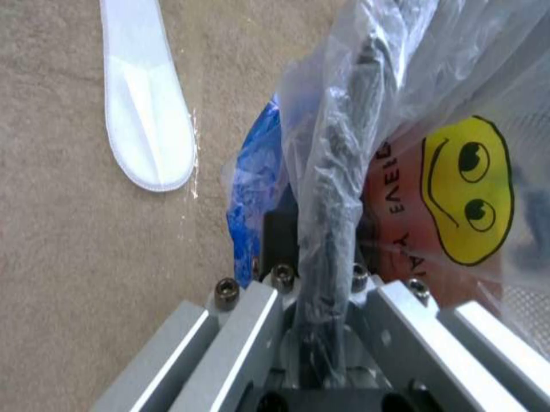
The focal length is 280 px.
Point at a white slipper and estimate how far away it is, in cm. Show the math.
Location: (146, 109)
Opposite edges: (104, 101), (180, 86)
Size in the image = √((180 - 104)² + (101 - 86)²) = 77 px
Physical size ≈ 10.3 cm
Distance = focal length · physical size / size in the image = 280 · 10.3 / 77 = 37.5 cm
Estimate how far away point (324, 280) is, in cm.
9.3
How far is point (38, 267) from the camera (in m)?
0.27
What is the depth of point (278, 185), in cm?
15.4
